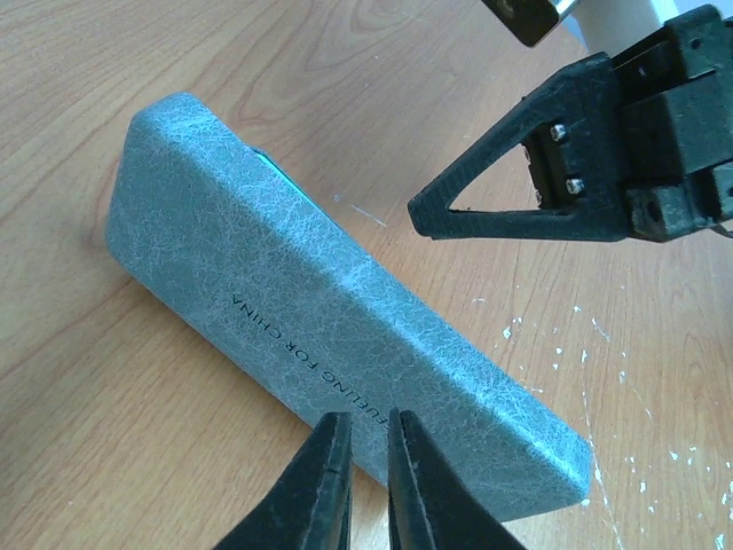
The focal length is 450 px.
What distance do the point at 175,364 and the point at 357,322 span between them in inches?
3.27

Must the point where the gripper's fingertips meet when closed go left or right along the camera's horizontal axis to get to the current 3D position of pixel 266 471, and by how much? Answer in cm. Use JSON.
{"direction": "left", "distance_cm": 3.6}

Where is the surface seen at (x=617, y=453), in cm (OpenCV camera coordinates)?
(15.2, 10.5, 26.5)

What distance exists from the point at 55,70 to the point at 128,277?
9.9 cm

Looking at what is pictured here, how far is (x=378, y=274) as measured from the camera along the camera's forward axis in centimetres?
12.0

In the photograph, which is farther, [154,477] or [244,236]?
[154,477]

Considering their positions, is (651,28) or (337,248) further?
(651,28)

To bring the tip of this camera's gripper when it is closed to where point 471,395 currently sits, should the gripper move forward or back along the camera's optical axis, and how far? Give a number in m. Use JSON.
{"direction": "forward", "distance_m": 0.022}

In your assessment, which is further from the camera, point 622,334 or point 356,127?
point 622,334

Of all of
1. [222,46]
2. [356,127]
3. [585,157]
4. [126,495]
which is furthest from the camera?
[356,127]

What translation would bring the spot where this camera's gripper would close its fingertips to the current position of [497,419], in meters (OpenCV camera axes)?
(0.034, 0.003, 0.023)

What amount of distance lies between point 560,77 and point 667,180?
51 mm

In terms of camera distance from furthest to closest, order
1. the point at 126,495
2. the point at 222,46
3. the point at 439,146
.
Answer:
the point at 439,146
the point at 222,46
the point at 126,495

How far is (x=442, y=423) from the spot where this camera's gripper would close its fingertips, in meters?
0.04

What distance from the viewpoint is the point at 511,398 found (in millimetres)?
122

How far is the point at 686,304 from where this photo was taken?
15.65 inches

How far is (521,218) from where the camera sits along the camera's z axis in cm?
17.6

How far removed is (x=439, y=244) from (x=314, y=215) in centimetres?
15.6

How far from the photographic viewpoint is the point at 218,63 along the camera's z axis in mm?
236

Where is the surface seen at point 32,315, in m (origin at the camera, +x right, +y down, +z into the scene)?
(-0.109, 0.013, 0.146)

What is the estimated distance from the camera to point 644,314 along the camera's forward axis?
351 millimetres

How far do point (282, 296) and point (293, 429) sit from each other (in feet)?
0.25

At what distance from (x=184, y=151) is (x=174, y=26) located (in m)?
0.17

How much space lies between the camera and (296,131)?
0.24m

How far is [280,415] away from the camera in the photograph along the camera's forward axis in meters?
0.17

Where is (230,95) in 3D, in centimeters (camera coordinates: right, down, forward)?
(-6.8, -9.3, 23.0)

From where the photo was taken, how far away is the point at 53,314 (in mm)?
149
